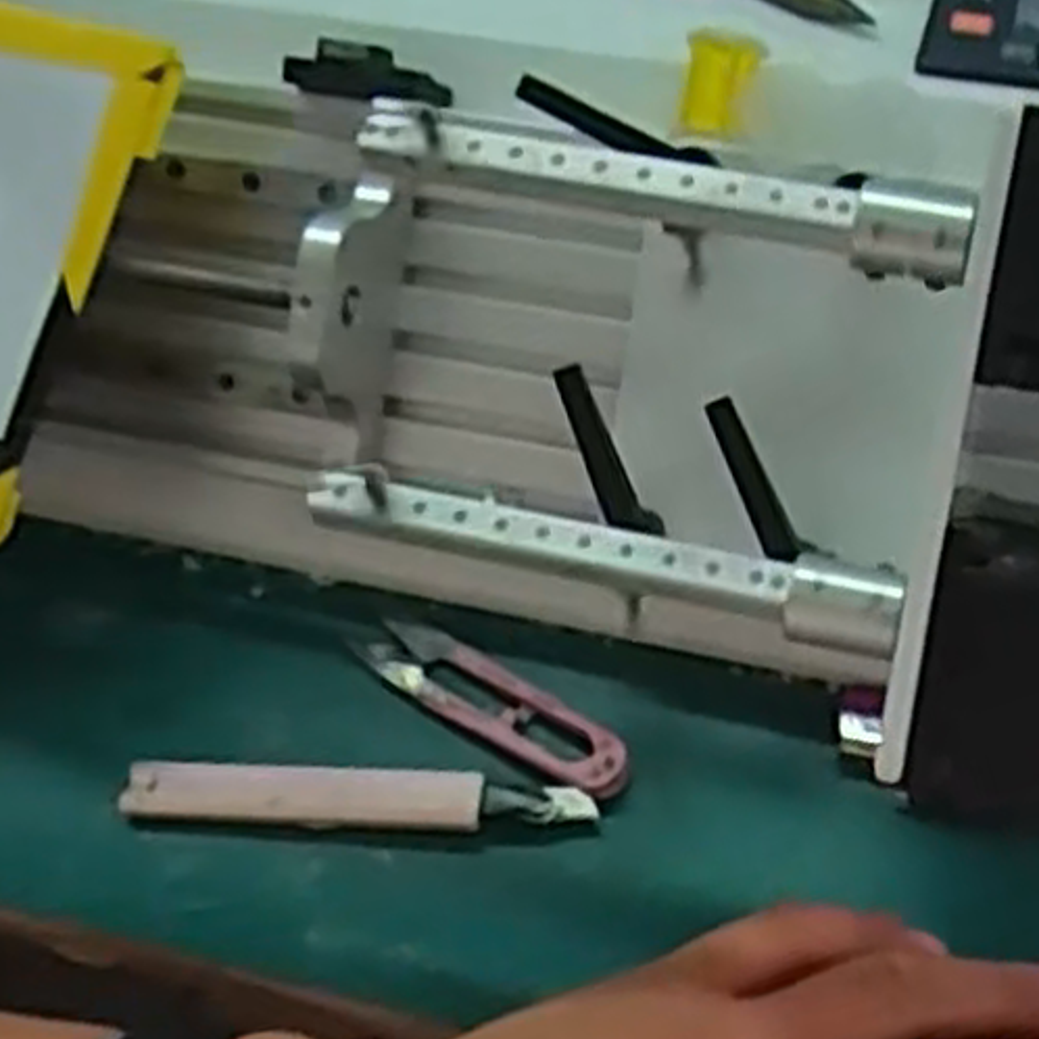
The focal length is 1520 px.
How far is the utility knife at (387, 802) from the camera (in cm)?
42.9
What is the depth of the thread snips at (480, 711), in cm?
45.0
